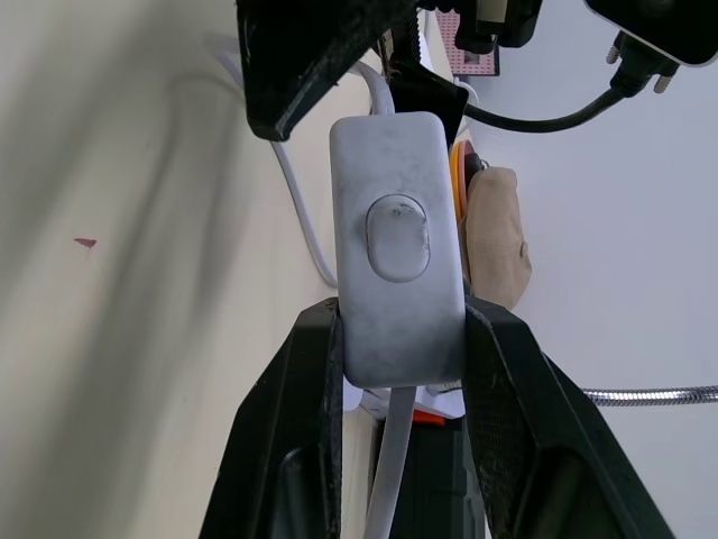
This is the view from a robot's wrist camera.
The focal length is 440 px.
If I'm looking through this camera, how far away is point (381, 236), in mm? Somewhere near 86 mm.
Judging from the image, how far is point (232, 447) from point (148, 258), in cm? 11.9 cm
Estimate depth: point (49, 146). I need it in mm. The depth is 131 mm.
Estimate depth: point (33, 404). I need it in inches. 4.7 in, roughly.
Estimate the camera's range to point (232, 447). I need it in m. About 0.062 m.
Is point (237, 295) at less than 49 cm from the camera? Yes.
